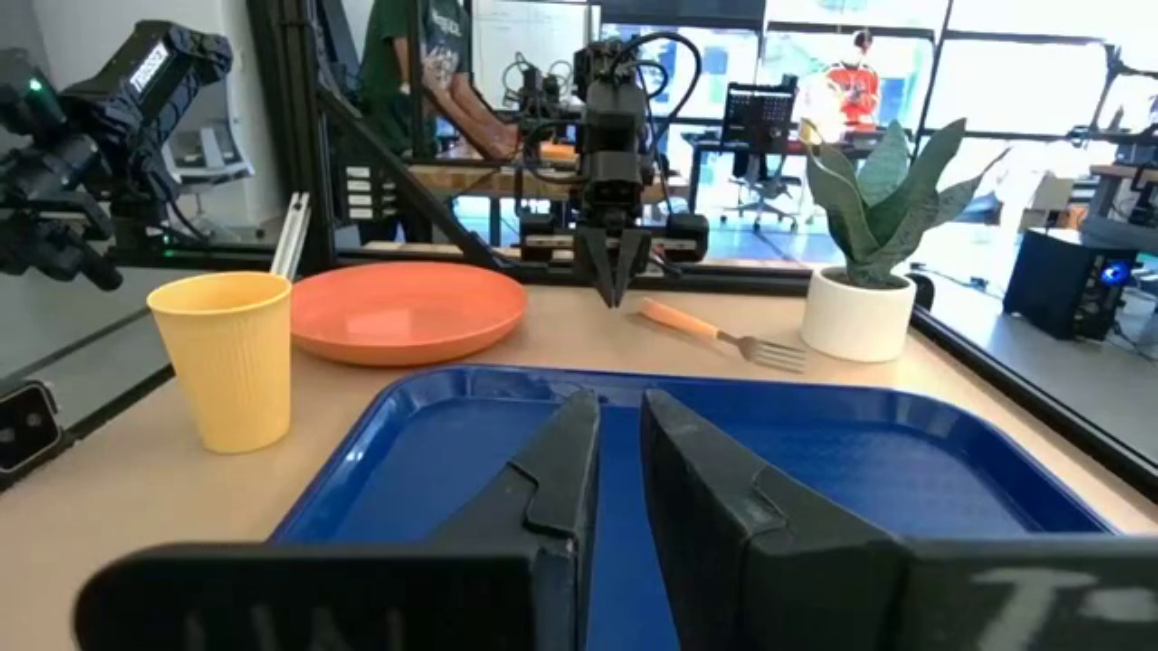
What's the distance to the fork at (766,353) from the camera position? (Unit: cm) ~58.0 cm.
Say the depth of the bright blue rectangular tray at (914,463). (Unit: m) ~0.413 m.
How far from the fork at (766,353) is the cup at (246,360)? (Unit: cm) ~44.5 cm.
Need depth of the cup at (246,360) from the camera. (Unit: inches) ~14.4 in.
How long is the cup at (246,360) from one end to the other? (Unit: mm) ~120 mm.
